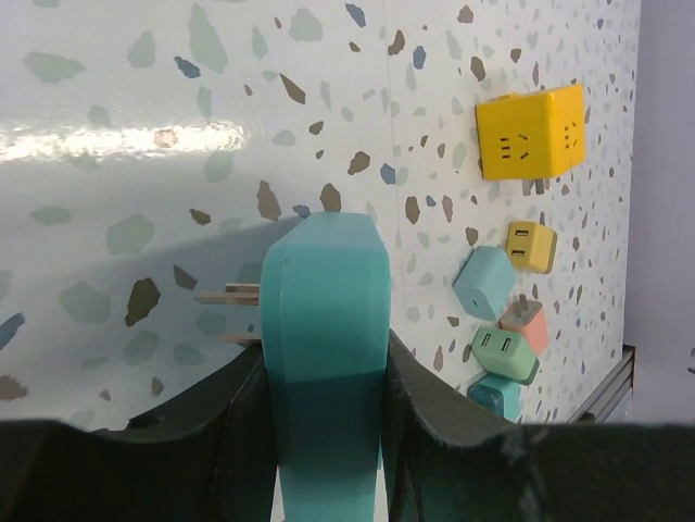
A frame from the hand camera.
- The yellow plug cube @ [529, 133] — how wide is it in reality?
[1] 0.08 m [2] 0.13 m [3] 0.31 m [4] 0.20 m
- 1
- Please compare the yellow plug cube @ [529, 133] and the teal socket block @ [324, 299] and say which is nearer to the camera.
[1] the yellow plug cube [2] the teal socket block
- 2
